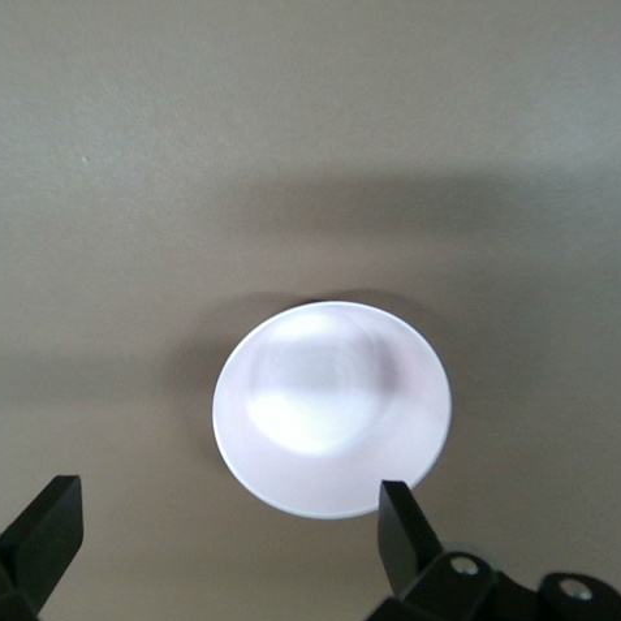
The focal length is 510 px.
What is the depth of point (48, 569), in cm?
12.9
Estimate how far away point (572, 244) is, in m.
0.273
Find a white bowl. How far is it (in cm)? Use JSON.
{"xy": [332, 396], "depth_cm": 29.5}
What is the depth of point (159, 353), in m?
0.292
